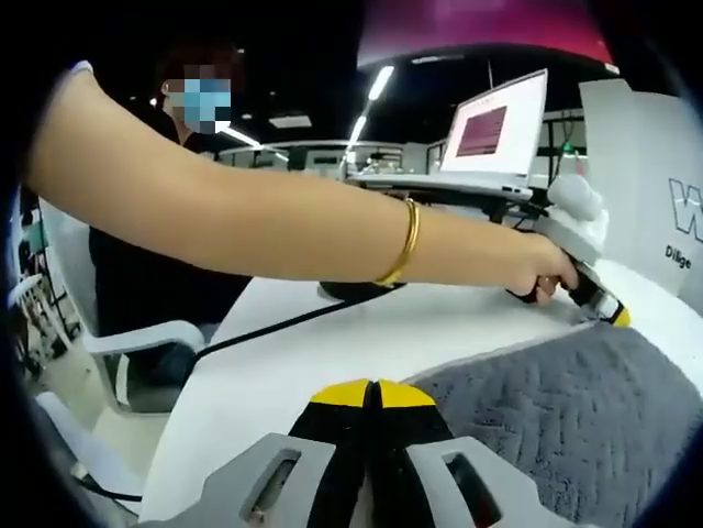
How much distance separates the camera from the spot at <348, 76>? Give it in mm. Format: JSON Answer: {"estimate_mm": 2521}
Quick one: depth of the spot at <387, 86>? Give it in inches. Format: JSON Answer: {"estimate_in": 108.9}
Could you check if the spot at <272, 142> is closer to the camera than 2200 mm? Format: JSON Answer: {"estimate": false}
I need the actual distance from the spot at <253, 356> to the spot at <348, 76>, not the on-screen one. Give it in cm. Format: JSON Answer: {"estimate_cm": 382.2}
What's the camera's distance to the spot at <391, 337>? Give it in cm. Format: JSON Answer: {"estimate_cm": 17.4}
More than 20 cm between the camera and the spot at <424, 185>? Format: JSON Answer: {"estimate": true}
